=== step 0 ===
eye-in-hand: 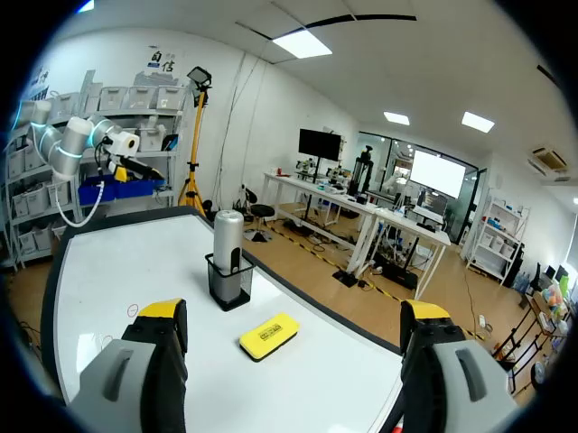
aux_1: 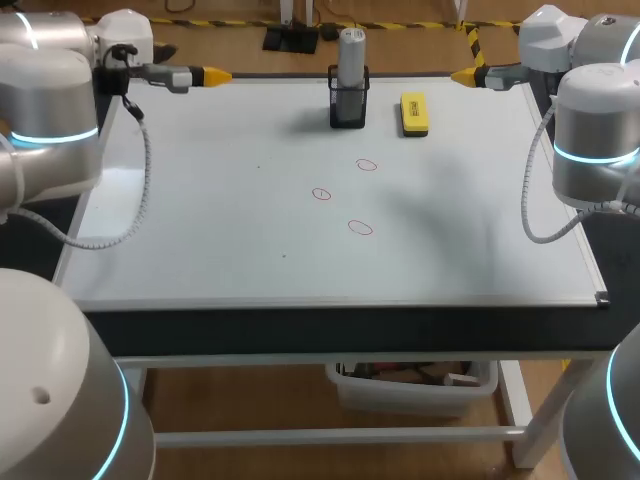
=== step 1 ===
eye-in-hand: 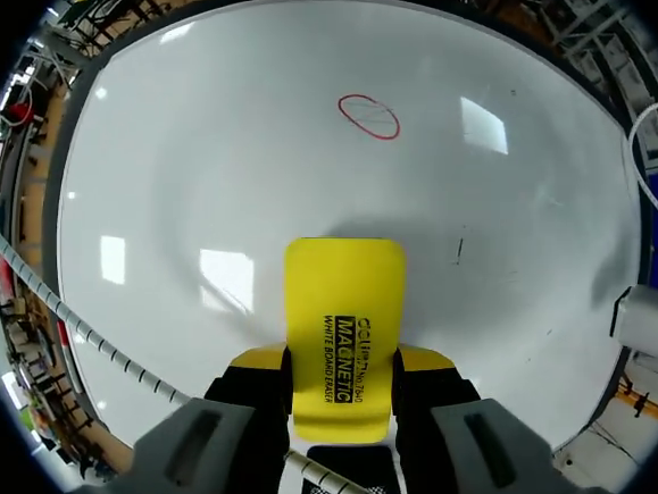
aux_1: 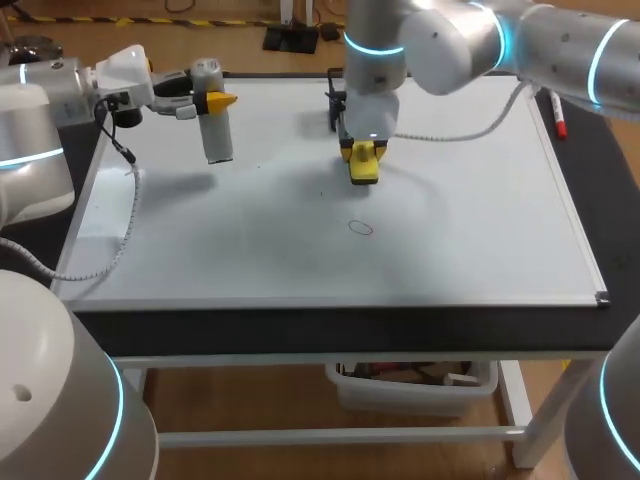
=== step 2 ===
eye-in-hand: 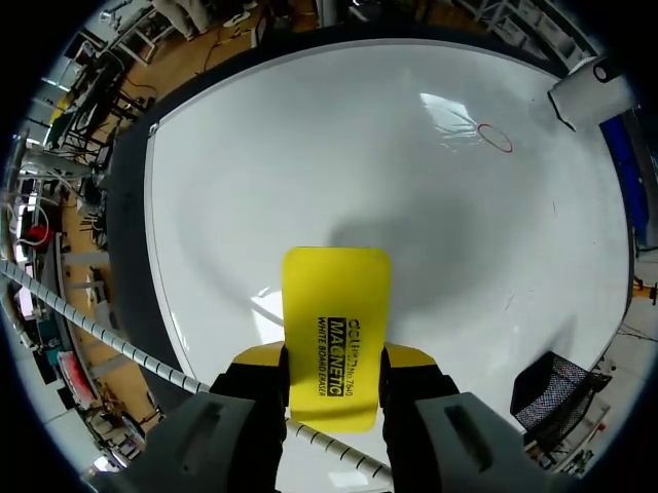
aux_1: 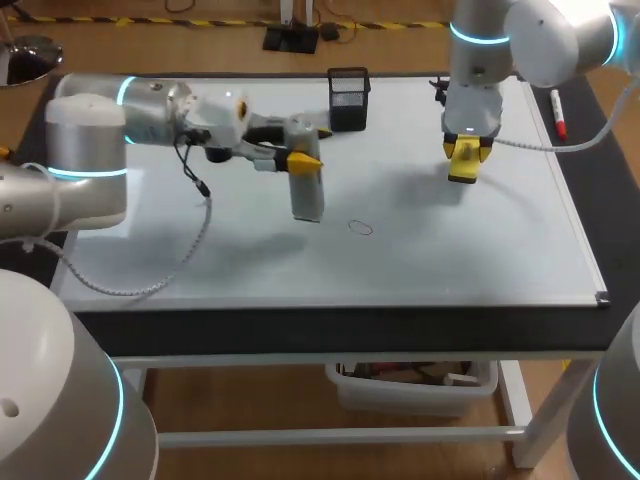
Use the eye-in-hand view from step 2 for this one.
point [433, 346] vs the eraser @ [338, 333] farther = point [433, 346]
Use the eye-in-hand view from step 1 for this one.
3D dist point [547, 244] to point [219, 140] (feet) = 1
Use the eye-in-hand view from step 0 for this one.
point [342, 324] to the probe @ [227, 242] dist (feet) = 1
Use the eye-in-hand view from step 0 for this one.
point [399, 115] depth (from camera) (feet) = 11
